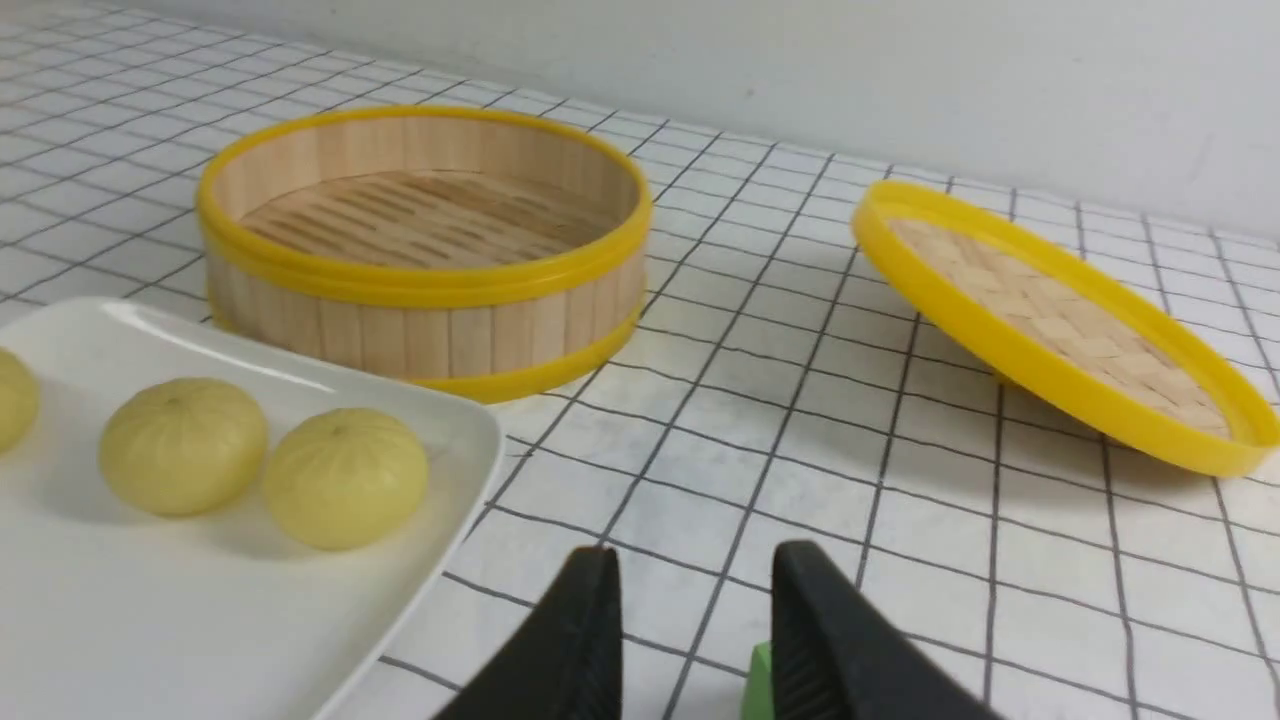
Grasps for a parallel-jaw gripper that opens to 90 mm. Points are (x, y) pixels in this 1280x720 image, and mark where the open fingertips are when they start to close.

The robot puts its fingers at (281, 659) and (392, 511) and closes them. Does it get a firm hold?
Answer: No

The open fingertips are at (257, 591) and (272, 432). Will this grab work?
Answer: No

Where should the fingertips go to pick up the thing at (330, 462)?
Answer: [[235, 523], [458, 469]]

